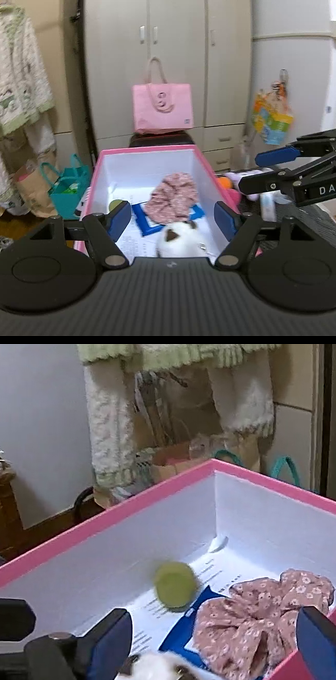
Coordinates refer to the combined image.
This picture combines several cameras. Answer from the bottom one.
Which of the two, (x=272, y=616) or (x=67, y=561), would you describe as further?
(x=67, y=561)

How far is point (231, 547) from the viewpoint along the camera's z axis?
463 millimetres

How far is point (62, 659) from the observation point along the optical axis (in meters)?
0.090

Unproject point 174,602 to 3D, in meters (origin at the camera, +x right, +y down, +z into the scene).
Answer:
(0.005, 0.083, 0.397)

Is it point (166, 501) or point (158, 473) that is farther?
point (158, 473)

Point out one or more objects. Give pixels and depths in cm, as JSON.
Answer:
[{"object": "pink floral scrunchie", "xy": [260, 611], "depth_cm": 33.1}, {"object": "green ball", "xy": [174, 582], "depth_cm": 40.0}]

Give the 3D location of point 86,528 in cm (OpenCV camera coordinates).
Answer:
(-6.7, 1.3, 35.5)

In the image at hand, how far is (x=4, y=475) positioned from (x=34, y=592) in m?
0.890

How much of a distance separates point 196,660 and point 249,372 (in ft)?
3.444

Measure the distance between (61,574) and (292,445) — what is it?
1.123 metres

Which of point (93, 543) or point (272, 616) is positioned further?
point (93, 543)

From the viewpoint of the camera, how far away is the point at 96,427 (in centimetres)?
107.1

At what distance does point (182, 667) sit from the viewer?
0.265 meters

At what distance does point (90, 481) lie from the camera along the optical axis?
176.1 centimetres

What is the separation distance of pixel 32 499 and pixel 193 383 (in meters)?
0.739

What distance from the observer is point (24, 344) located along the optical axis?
1398 mm

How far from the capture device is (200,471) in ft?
1.395

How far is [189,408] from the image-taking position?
1.523 m
